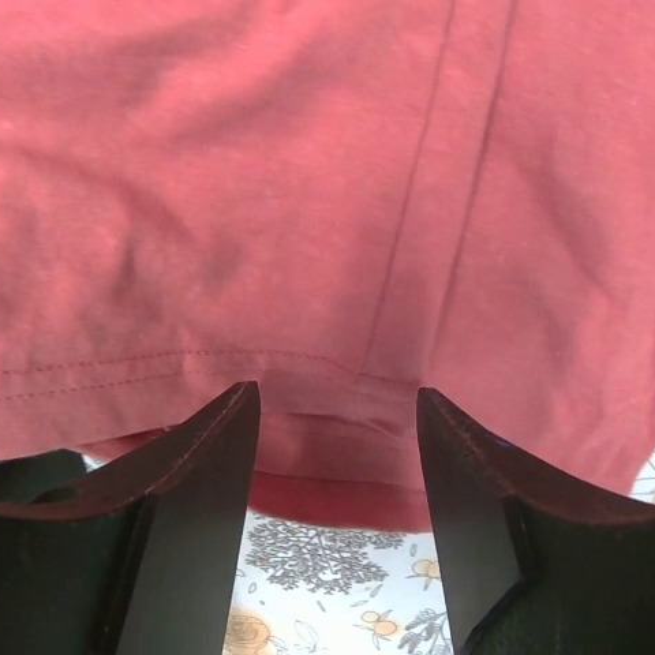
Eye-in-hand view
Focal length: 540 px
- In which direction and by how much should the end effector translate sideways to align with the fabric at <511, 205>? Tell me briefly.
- Relative to the jaws, the side-to-side position of the fabric at <511, 205> is 4.4cm right.
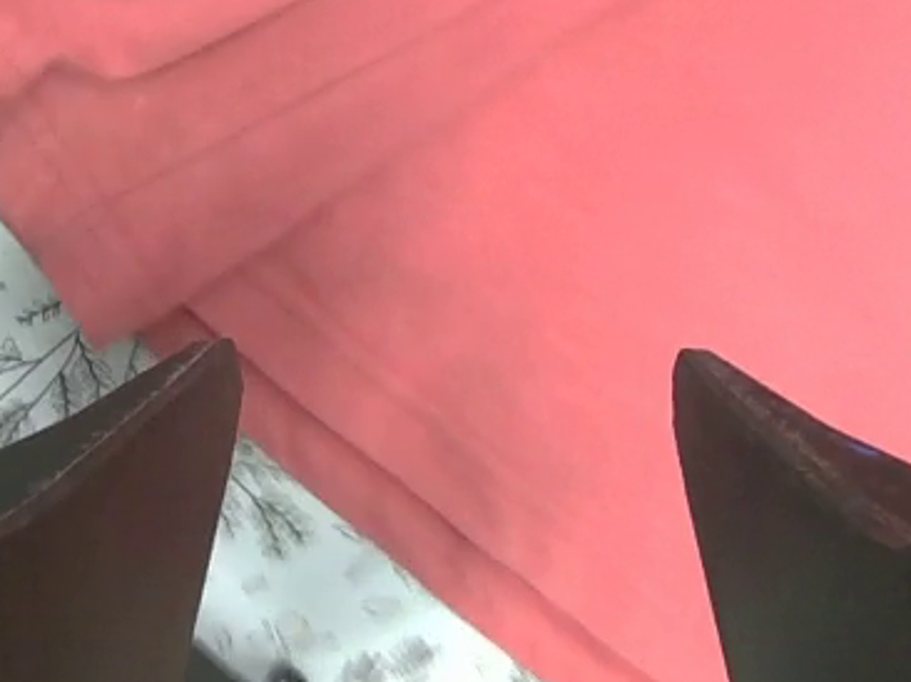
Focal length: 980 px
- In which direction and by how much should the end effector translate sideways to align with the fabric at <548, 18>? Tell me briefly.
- Relative to the jaws, the side-to-side position of the fabric at <548, 18> is 2.1cm right.
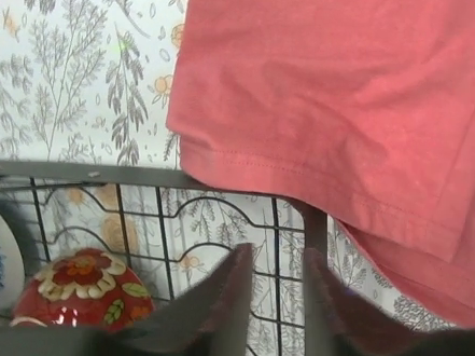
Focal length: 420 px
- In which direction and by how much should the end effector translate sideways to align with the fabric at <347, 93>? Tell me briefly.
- Relative to the jaws, the side-to-side position of the fabric at <347, 93> is 4.2cm right.
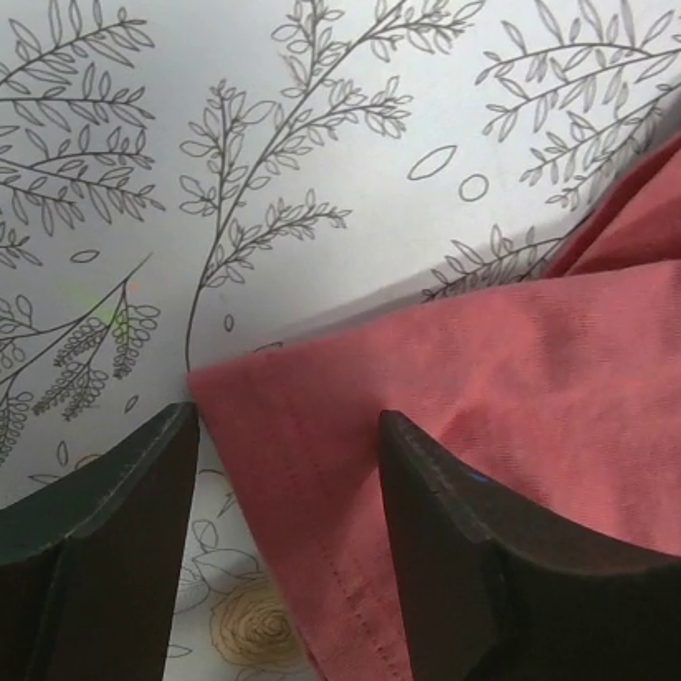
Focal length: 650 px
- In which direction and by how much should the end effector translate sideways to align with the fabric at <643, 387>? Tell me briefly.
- Relative to the jaws, the side-to-side position of the fabric at <643, 387> is 8.4cm right.
